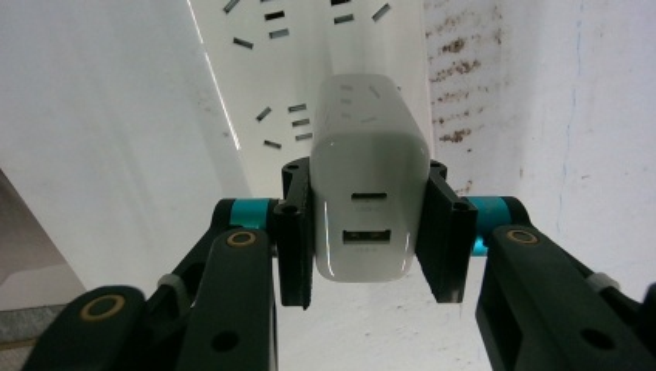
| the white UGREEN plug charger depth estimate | 8.7 centimeters. |
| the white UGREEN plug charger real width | 3.2 centimeters. |
